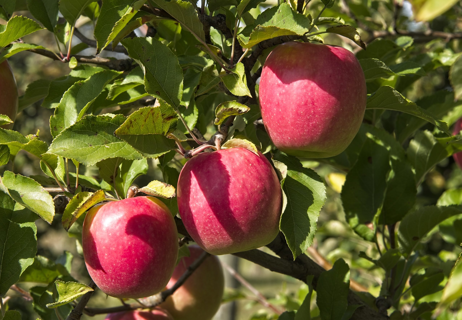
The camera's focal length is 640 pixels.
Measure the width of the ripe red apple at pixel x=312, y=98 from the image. approximately 7.8 cm
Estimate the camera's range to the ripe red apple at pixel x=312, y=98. approximately 42.8 cm
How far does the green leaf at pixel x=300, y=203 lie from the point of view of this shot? approximately 44.7 cm
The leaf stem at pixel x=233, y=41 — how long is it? approximately 3.6 cm
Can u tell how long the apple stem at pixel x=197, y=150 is approximately 2.2 cm
